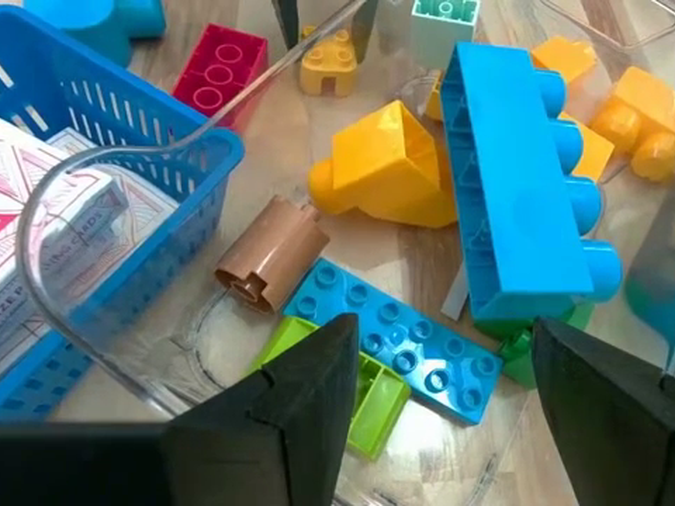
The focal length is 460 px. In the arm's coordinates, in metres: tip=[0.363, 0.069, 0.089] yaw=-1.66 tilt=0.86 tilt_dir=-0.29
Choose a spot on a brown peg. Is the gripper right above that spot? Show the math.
Brown peg: pixel (266, 253)
Where the gripper would land: (386, 395)
Error right in the image: about -0.052 m
Error up in the image: about 0.052 m
Image right, in the arm's axes = (cos(yaw), sin(yaw)) = (cos(-1.66), sin(-1.66)) = (-0.089, -0.996)
Image up, in the arm's axes = (-sin(yaw), cos(yaw)) = (0.996, -0.089)
Move = error right * image right + error up * image up = -0.052 * (-0.089, -0.996) + 0.052 * (0.996, -0.089) = (0.056, 0.047) m
Goal = tip + move = (0.363, 0.069) + (0.056, 0.047) = (0.419, 0.116) m
Length of the move = sqrt(0.056^2 + 0.047^2) = 0.073 m
Lined up (within 0.02 m)? 0.073 >= 0.02, so no
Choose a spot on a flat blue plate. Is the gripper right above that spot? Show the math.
Flat blue plate: pixel (397, 335)
Where the gripper would land: (386, 395)
Error right in the image: about 0.006 m
Error up in the image: about 0.028 m
Image right, in the arm's axes = (cos(yaw), sin(yaw)) = (cos(-1.66), sin(-1.66)) = (-0.089, -0.996)
Image up, in the arm's axes = (-sin(yaw), cos(yaw)) = (0.996, -0.089)
Move = error right * image right + error up * image up = 0.006 * (-0.089, -0.996) + 0.028 * (0.996, -0.089) = (0.027, -0.008) m
Goal = tip + move = (0.363, 0.069) + (0.027, -0.008) = (0.390, 0.061) m
Length of the move = sqrt(0.027^2 + (-0.008)^2) = 0.028 m
Lined up (within 0.02 m)? 0.028 >= 0.02, so no
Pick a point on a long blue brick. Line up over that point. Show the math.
Long blue brick: pixel (516, 184)
Where the gripper would land: (386, 395)
Error right in the image: about 0.044 m
Error up in the image: about 0.077 m
Image right, in the arm's axes = (cos(yaw), sin(yaw)) = (cos(-1.66), sin(-1.66)) = (-0.089, -0.996)
Image up, in the arm's axes = (-sin(yaw), cos(yaw)) = (0.996, -0.089)
Move = error right * image right + error up * image up = 0.044 * (-0.089, -0.996) + 0.077 * (0.996, -0.089) = (0.073, -0.051) m
Goal = tip + move = (0.363, 0.069) + (0.073, -0.051) = (0.436, 0.018) m
Length of the move = sqrt(0.073^2 + (-0.051)^2) = 0.089 m
Lined up to begin with (within 0.02 m)? 0.089 >= 0.02, so no
